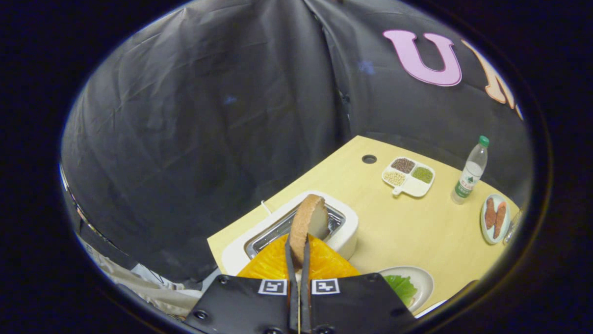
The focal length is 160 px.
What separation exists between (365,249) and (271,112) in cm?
68.2

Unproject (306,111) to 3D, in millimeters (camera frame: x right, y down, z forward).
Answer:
(48, -321, 762)

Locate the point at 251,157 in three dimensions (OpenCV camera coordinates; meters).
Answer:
(-0.204, -0.051, 0.706)

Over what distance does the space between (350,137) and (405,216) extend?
2.203 ft

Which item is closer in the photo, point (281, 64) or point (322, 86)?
point (281, 64)

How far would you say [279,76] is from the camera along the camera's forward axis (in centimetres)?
62.7

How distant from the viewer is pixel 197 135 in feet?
1.762

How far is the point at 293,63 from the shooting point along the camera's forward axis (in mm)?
620

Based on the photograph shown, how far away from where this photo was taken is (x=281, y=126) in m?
0.736

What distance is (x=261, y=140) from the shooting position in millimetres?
705

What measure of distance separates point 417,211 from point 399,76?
1.899 feet

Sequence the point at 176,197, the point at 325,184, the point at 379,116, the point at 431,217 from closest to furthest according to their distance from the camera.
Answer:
1. the point at 431,217
2. the point at 325,184
3. the point at 176,197
4. the point at 379,116

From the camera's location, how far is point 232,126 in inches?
24.10

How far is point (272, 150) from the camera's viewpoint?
75.3 cm

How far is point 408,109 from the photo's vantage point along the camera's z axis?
0.512m

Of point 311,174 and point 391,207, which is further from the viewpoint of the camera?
point 311,174

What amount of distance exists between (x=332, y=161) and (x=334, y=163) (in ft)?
0.071

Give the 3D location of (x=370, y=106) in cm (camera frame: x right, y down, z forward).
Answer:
(34.9, -33.5, 65.8)

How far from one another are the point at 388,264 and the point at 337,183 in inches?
12.22

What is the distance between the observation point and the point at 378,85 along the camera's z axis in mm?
554

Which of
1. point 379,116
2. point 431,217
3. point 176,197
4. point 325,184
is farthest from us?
point 379,116

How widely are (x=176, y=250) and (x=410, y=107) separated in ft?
4.655

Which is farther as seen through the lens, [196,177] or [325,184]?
[196,177]
